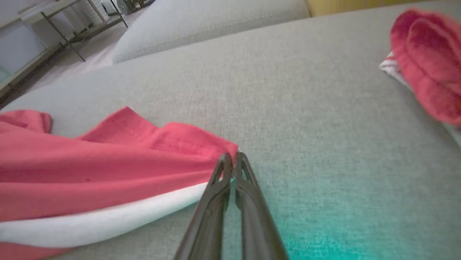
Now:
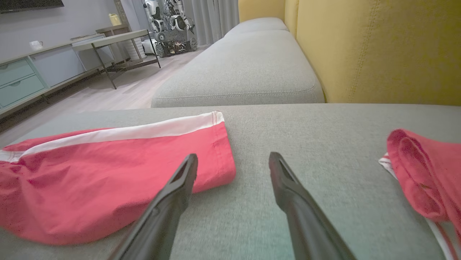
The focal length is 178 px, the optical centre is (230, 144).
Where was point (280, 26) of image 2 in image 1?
out of view
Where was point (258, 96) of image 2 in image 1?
[231, 29]
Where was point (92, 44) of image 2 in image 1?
[42, 13]
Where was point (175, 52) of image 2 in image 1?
[141, 5]
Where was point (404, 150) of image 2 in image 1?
[415, 40]
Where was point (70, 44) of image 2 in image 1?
[19, 19]
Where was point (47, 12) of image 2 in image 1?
out of view
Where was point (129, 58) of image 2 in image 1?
[91, 24]
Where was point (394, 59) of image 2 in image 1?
out of view
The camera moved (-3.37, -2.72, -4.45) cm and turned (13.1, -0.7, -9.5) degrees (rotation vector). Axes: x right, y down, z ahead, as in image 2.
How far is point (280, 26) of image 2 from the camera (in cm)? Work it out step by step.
Match in image 1: out of view, so can't triangulate
Depth by eye ~ 148.5 cm
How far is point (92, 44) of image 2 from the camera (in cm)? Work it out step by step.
Match in image 1: (42, 13)
Lens distortion: too large to triangulate
Depth by eye ~ 162.4 cm
